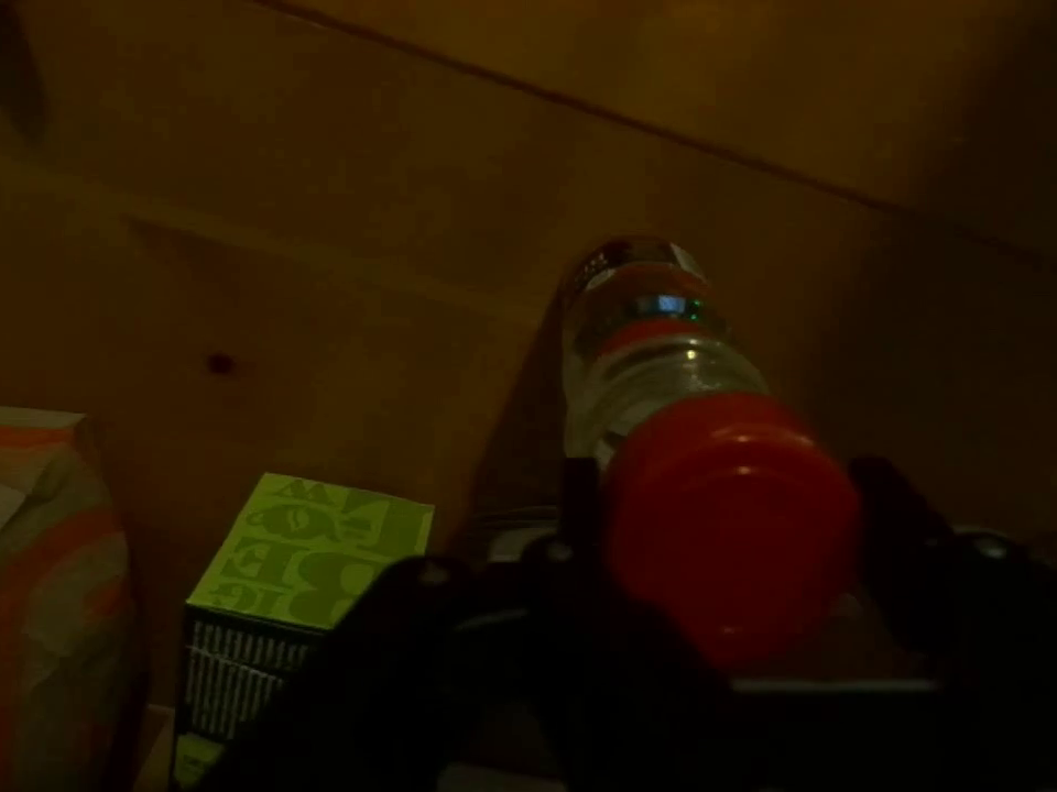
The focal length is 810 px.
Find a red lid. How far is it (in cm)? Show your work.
Pixel: (729, 498)
Endpoints: (641, 425), (817, 623)
Size in the image = √((817 - 641)² + (623 - 425)²) = 265 px
Real size ≈ 5.2 cm
Depth = focal length × real size / size in the image = 810 × 5.2 / 265 = 15.9 cm
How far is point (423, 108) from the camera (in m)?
0.264
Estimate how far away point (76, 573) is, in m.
0.274
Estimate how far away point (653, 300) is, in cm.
22.7
